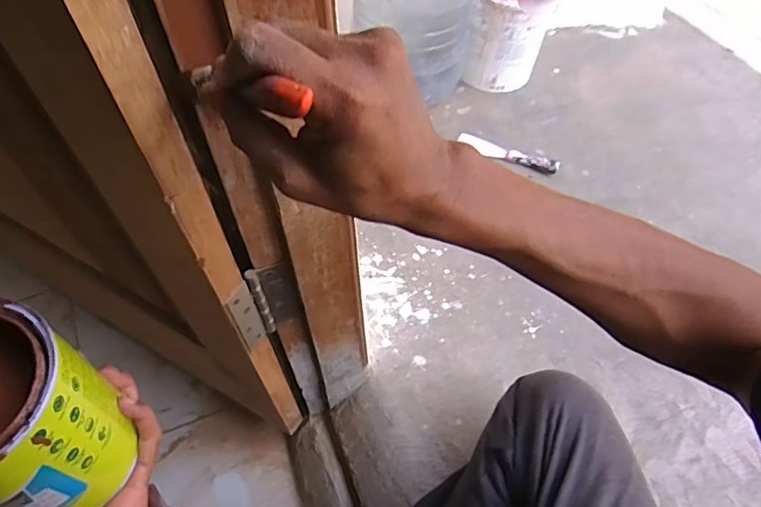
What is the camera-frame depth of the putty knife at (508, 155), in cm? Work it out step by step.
Edge pixels: (457, 139), (558, 170)
Physical size across the view ≈ 21.7 cm
Apparent size = √((558 - 457)² + (170 - 139)²) = 106 px
Focal length ≈ 520 px
Depth = focal length · physical size / apparent size = 520 · 21.7 / 106 = 106.5 cm
